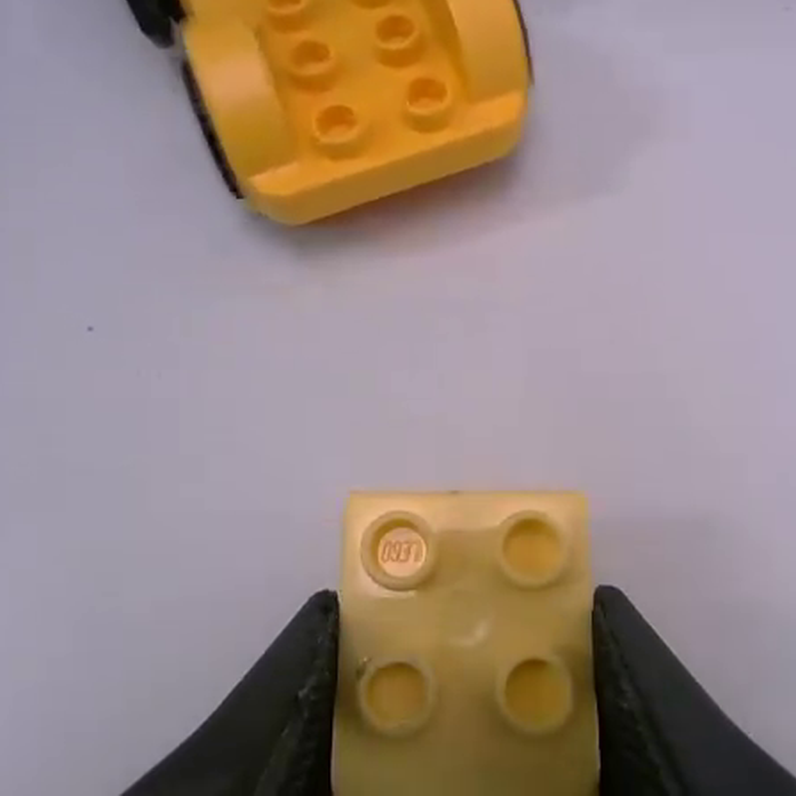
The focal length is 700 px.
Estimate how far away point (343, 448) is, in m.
0.126
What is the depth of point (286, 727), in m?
0.065
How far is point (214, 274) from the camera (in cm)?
14.0
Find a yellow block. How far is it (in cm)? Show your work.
Location: (363, 71)
Edge pixels: (201, 91), (516, 9)
Apparent size = √((516 - 201)² + (91 - 9)²) = 325 px
True size ≈ 5.6 cm
Depth = focal length · true size / apparent size = 700 · 5.6 / 325 = 12.1 cm
